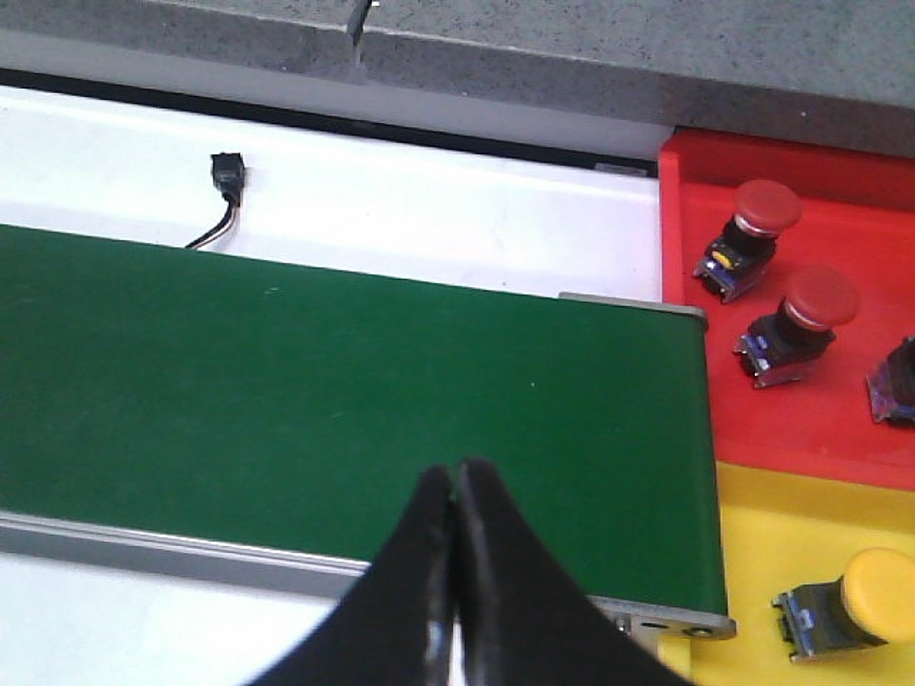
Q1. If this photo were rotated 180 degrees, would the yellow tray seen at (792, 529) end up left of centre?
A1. yes

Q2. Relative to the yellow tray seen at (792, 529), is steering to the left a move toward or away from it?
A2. away from

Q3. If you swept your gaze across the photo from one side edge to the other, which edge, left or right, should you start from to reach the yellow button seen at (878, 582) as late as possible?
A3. left

